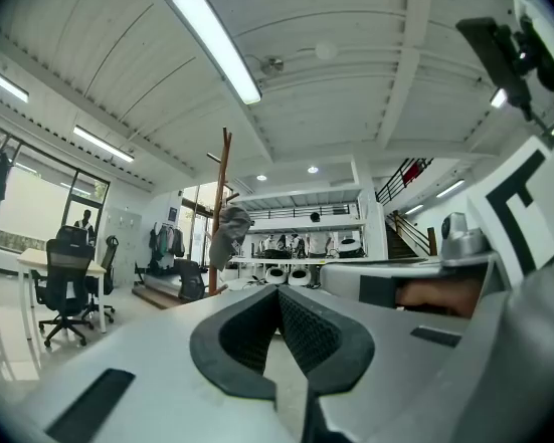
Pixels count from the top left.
How much larger is the depth of the point at (144, 233) than that of the point at (243, 144)? 1.14 m
Let me know the depth of the point at (314, 111). 1.65 m
distance from camera to the point at (249, 238)? 2.55 m
Check whether the point at (245, 147) lies at a greater depth than the point at (189, 125). yes
please estimate depth for the point at (147, 166) 2.70 m
The point at (314, 111) is how far from the point at (189, 125)? 1.77 m
How much distance lies between the point at (249, 238) and the point at (144, 233), point to point? 3.37 m
